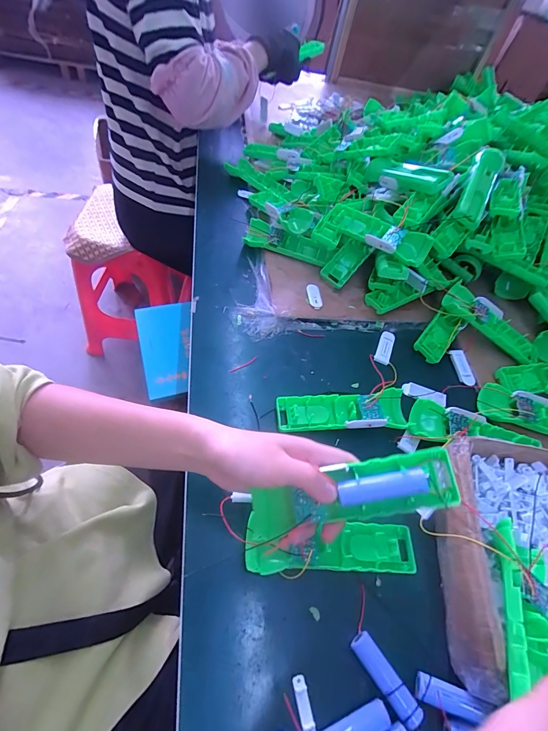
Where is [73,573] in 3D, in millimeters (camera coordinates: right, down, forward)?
(-205, 212, 350)

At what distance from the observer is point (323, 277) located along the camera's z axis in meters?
0.549

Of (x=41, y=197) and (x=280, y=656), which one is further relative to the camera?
(x=41, y=197)

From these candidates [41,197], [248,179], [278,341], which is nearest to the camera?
[278,341]

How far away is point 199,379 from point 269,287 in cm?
18.9

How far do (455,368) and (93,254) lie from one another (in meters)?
0.929

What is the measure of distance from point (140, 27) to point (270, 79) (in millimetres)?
343

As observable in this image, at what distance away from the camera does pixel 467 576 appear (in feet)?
0.939

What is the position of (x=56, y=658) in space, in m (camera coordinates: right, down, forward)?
(-0.191, 0.257, 0.301)

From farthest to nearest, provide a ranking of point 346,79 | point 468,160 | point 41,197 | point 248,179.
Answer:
point 41,197 → point 346,79 → point 248,179 → point 468,160

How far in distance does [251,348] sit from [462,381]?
307 millimetres

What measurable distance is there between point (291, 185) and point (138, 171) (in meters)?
0.360

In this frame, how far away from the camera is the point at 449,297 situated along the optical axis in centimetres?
51.0

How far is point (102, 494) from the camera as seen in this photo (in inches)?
17.24

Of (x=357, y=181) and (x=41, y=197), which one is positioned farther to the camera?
(x=41, y=197)

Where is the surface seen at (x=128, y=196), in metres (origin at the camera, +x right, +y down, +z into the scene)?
(-0.348, -0.403, 0.821)

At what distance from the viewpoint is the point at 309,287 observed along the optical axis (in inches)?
20.90

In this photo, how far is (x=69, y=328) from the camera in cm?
133.8

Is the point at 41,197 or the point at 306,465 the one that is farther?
the point at 41,197

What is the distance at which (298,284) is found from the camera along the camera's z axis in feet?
1.761

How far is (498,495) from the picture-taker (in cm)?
34.5

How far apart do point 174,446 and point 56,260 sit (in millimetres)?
1625

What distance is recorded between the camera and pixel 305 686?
278mm
